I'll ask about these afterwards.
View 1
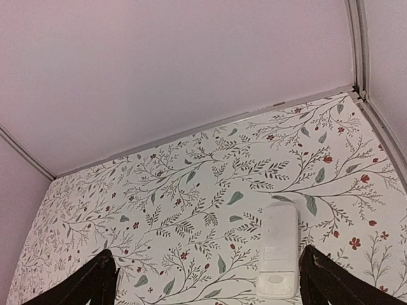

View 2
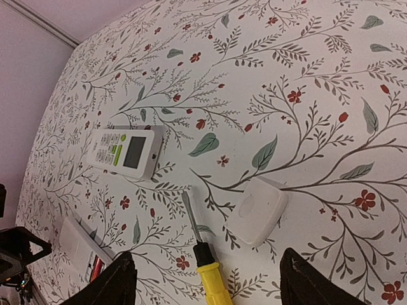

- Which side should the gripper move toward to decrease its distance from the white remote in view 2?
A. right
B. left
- B
